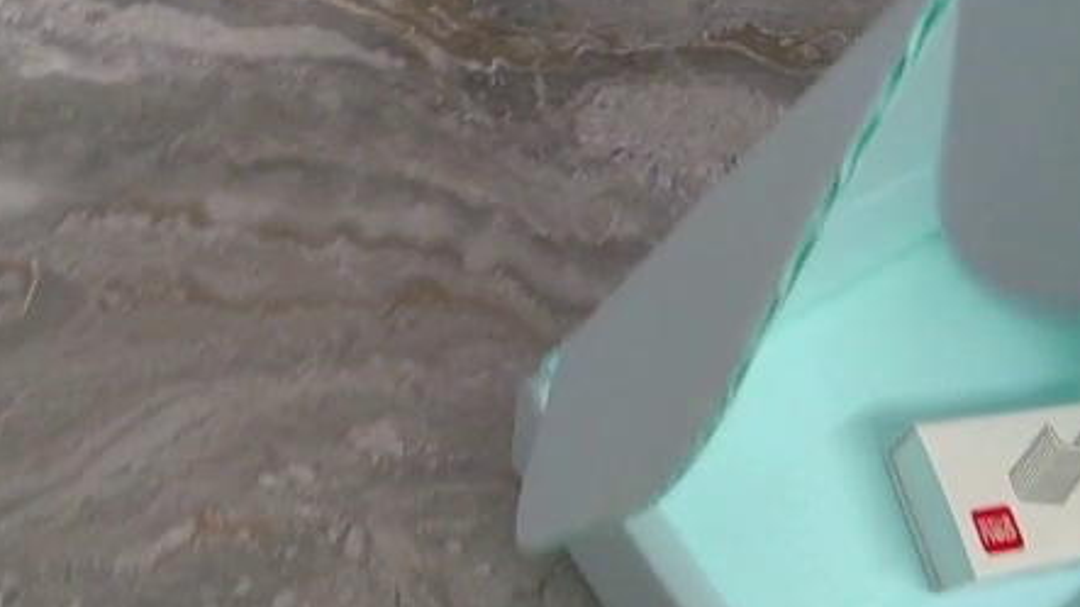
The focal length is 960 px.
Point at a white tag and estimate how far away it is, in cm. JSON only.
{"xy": [1056, 488], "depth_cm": 18.2}
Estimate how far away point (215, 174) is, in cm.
21.1
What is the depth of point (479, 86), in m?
0.235
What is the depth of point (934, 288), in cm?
21.8
